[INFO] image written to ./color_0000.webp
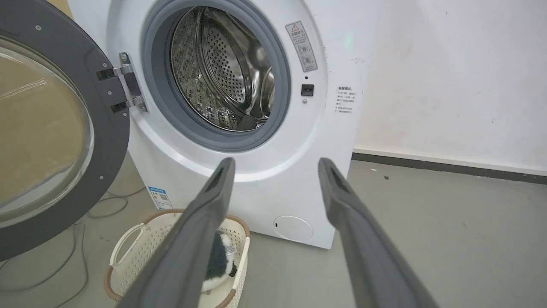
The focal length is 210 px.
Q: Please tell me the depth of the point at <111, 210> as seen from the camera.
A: roughly 80.4 cm
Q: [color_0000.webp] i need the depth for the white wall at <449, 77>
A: roughly 72.3 cm
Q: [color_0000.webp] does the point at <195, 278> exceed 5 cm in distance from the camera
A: yes
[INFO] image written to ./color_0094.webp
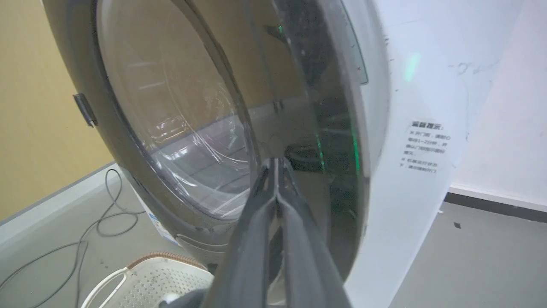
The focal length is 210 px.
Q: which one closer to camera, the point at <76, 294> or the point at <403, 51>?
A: the point at <403, 51>
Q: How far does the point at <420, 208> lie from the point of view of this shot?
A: roughly 20.7 cm
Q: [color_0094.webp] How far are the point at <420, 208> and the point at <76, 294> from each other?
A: roughly 84.9 cm
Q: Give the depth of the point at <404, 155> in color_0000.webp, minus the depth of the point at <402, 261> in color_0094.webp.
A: 65.7 cm
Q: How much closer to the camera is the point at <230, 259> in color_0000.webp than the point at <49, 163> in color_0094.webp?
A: 27.5 cm
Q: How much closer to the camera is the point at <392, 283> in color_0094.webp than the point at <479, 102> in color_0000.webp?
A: 44.6 cm
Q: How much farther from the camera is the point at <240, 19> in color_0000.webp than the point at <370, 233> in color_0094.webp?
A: 9.2 cm
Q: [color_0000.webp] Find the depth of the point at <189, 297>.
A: roughly 5.8 cm
